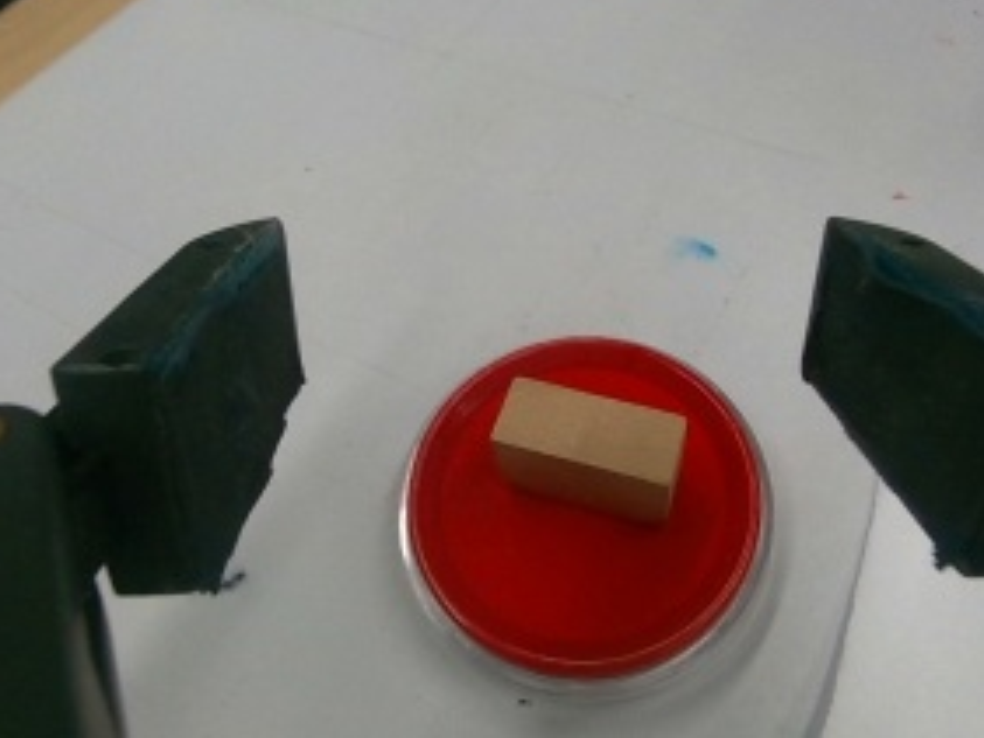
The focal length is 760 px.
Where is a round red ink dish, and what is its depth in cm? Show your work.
Pixel: (590, 596)
Opposite edges: (404, 514), (768, 514)
Size in pixels = 768 - 404 = 364 px
True size ≈ 7.6 cm
Depth = focal length * true size / size in pixels = 760 * 7.6 / 364 = 15.9 cm
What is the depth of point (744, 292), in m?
0.20
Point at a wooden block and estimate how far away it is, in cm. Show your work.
Pixel: (590, 449)
Opposite edges: (494, 427), (678, 473)
Size in pixels = sqrt((678 - 494)^2 + (473 - 427)^2) = 190 px
True size ≈ 3.6 cm
Depth = focal length * true size / size in pixels = 760 * 3.6 / 190 = 14.4 cm
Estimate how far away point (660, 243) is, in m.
0.21
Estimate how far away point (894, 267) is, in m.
0.09
